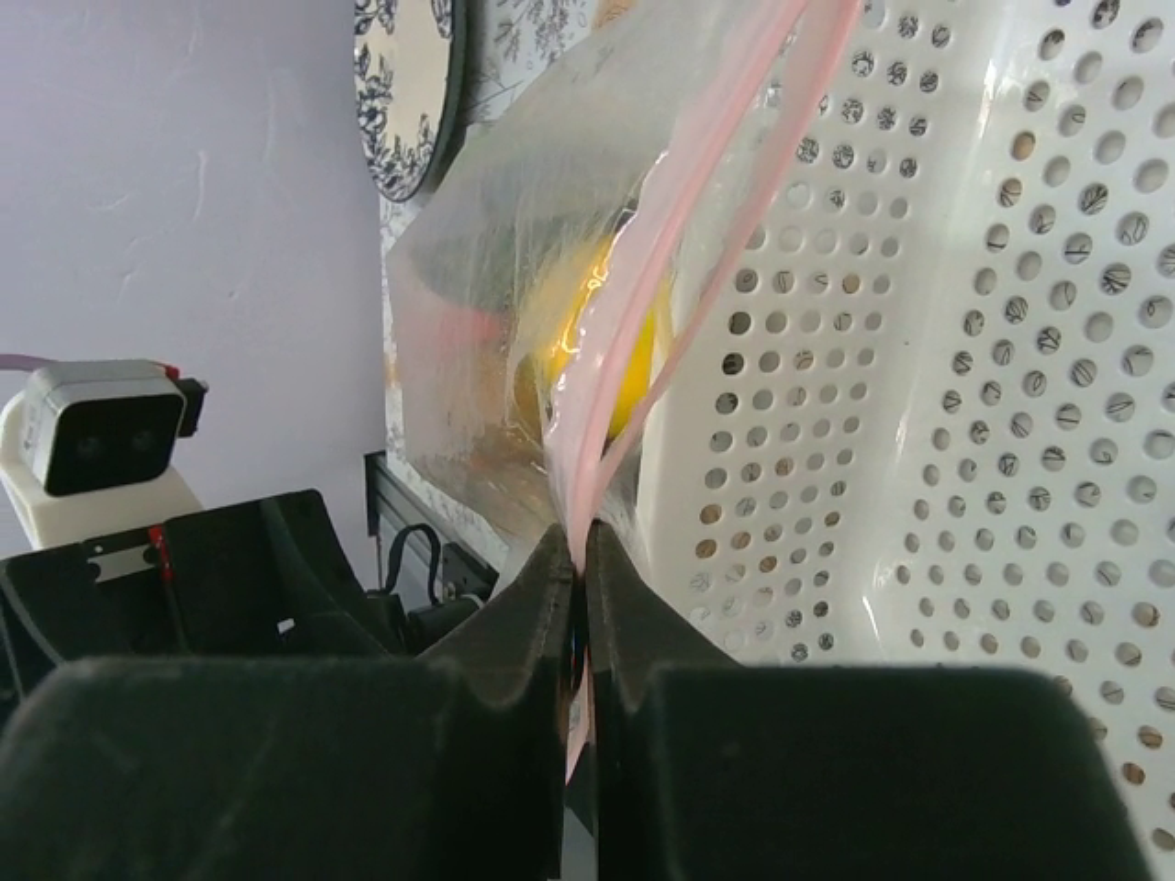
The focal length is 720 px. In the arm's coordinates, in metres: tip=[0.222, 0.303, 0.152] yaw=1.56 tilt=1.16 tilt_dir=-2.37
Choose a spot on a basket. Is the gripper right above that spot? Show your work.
Basket: at (911, 432)
Where the gripper would land: (955, 474)
Offset right in the picture ≈ -0.015 m
Offset up in the picture ≈ 0.011 m
Picture right, in the arm's axes = (cos(yaw), sin(yaw)) = (cos(1.56), sin(1.56)) = (0.011, 1.000)
Picture up, in the arm's axes = (-sin(yaw), cos(yaw)) = (-1.000, 0.011)
Move = offset right × picture right + offset up × picture up = -0.015 × (0.011, 1.000) + 0.011 × (-1.000, 0.011) = (-0.011, -0.015) m
Goal = tip + move = (0.222, 0.303) + (-0.011, -0.015) = (0.211, 0.288) m
Distance to move = √((-0.011)² + (-0.015)²) = 0.019 m
Lined up (within 0.02 m)? 0.019 < 0.02, so yes
